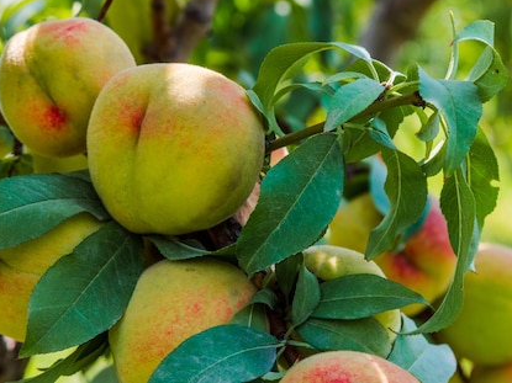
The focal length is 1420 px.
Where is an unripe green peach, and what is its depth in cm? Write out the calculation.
Location: (174, 148)
Endpoints: (88, 153), (264, 142)
Size in the image = √((264 − 88)² + (153 − 142)²) = 176 px
Physical size ≈ 7.1 cm
Depth = focal length × physical size / size in the image = 1420 × 7.1 / 176 = 57.3 cm
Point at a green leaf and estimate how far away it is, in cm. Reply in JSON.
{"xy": [12, 213], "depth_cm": 57.1}
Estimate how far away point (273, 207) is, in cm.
54.9
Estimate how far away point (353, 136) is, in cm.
57.4
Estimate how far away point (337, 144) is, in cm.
56.6
